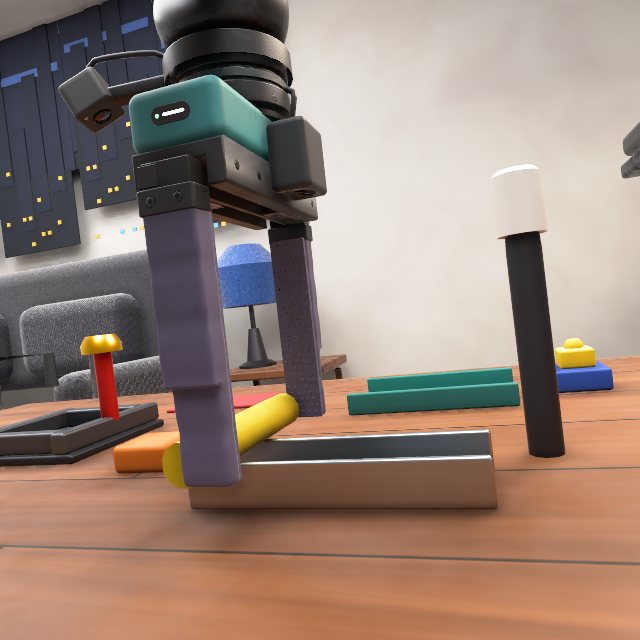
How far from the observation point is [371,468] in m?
0.249

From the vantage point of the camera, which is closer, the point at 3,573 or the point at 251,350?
the point at 3,573

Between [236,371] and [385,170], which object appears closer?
[236,371]

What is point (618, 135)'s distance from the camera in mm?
2191

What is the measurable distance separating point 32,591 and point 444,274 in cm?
235.6

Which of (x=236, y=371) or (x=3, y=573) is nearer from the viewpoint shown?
(x=3, y=573)

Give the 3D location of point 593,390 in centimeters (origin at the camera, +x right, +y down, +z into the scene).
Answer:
(24.2, 6.2, 45.4)

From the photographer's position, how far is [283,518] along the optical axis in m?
0.253

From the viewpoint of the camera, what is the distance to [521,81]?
2292mm

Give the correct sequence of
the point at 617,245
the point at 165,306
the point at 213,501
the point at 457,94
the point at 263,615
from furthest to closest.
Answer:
the point at 457,94, the point at 617,245, the point at 213,501, the point at 165,306, the point at 263,615

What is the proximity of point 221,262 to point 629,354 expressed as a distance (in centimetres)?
182.7

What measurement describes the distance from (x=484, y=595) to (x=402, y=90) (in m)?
2.590

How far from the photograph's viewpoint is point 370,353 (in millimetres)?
2558

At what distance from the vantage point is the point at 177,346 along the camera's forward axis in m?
0.216

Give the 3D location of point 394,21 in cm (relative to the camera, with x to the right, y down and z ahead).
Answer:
(35.4, -141.7, 244.3)

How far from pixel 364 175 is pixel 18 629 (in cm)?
250.0

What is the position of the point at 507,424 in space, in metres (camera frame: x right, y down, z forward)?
(0.138, 0.077, 0.378)

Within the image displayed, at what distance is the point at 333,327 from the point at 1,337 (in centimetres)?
167.6

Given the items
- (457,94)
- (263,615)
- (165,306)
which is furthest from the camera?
(457,94)

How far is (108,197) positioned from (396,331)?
69.05 inches

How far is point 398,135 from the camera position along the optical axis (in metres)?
2.464

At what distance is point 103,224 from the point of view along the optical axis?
2.990m

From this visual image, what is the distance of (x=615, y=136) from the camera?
2194 mm
